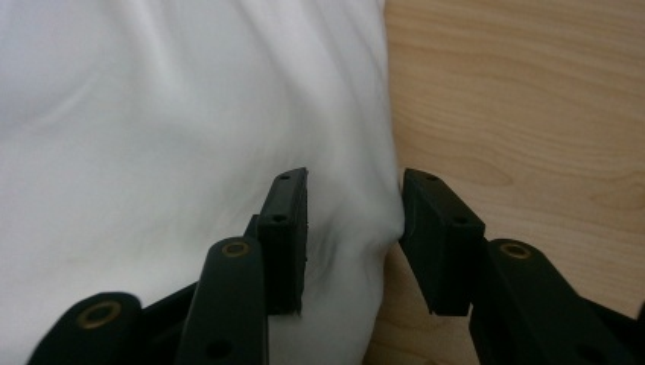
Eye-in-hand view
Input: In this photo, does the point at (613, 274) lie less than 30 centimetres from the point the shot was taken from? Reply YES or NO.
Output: YES.
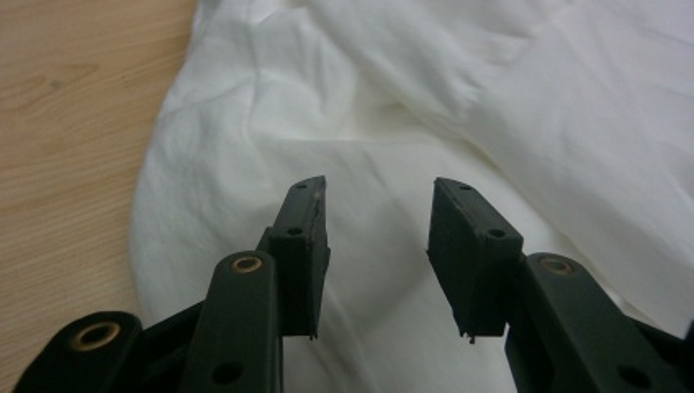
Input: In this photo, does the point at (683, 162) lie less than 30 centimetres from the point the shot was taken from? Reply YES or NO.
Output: YES.
